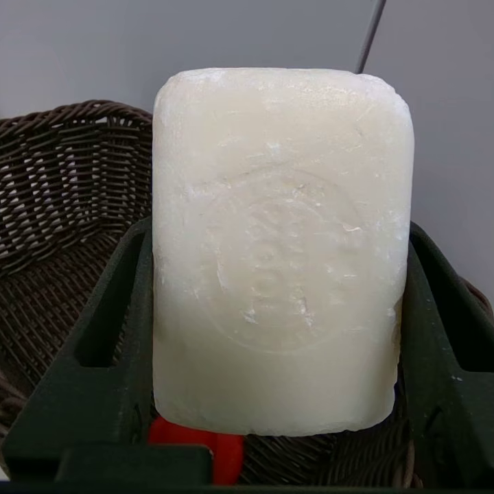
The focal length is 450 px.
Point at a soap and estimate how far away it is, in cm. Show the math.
Pixel: (284, 148)
Edges: (281, 434), (283, 68)
Span in pixels = sqrt((283 - 281)**2 + (434 - 68)**2) = 366 px
Real span ~ 8.9 cm
Depth = focal length * real span / span in pixels = 450 * 8.9 / 366 = 10.9 cm
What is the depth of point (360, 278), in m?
0.107
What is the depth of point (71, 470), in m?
0.063
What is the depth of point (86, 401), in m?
0.077
